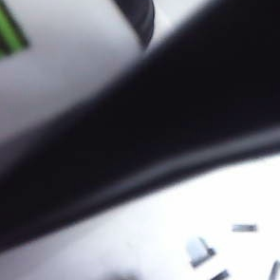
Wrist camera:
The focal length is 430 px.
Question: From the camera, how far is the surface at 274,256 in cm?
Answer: 13.8

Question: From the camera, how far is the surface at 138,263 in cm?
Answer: 13.1

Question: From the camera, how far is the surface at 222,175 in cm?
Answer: 14.2

